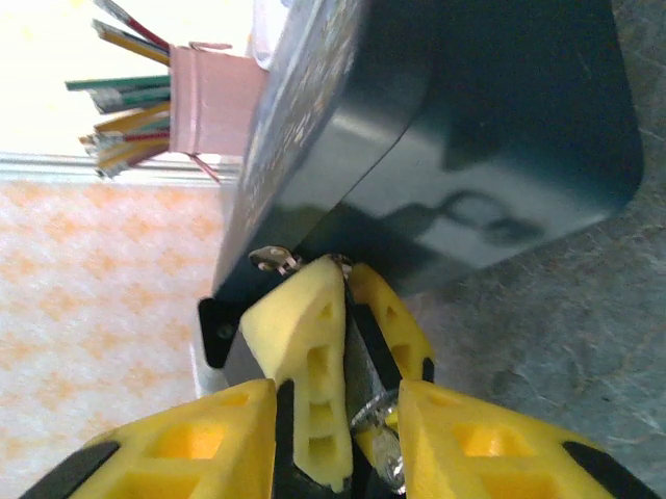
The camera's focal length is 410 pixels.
**Determine whether pixel (299, 259) is positioned at a distance of less than 30 centimeters from the camera. Return a boolean.**
True

**Determine whether pixel (346, 95) is positioned at a distance of less than 13 centimeters from the camera. Return a boolean.**
True

**Determine whether pixel (201, 221) is positioned at a distance of less than 100 centimeters from the camera. Return a boolean.**
True

**Determine whether pixel (172, 113) is positioned at a distance of less than 20 centimeters from the camera. Return a boolean.**
False

